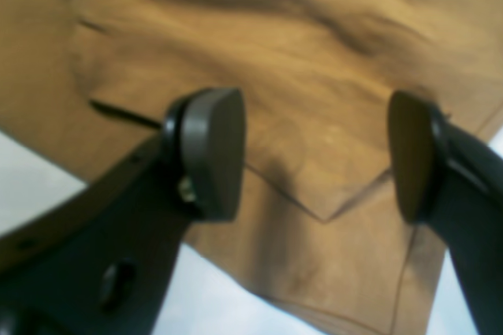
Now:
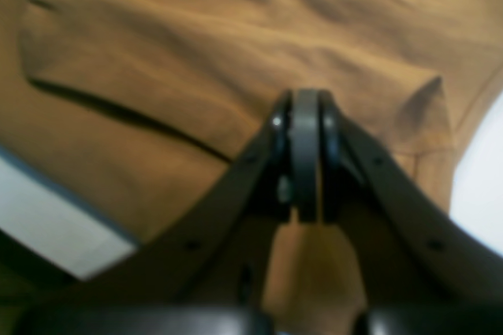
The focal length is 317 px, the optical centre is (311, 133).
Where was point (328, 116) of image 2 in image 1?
moved
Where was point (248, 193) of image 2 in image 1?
on the gripper
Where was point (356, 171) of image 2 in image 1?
on the gripper
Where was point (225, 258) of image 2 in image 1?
on the gripper
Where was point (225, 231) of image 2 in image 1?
on the gripper
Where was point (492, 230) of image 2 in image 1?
out of view
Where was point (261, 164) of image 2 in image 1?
on the gripper
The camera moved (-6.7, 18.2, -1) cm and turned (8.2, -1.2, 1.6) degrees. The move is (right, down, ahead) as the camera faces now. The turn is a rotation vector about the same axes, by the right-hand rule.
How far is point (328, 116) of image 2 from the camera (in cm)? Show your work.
Match in image 1: it moved, so can't triangulate
Estimated depth: about 9.6 cm
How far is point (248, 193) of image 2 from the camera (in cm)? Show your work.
Match in image 1: it moves with the camera, so can't triangulate
Estimated depth: about 7.2 cm
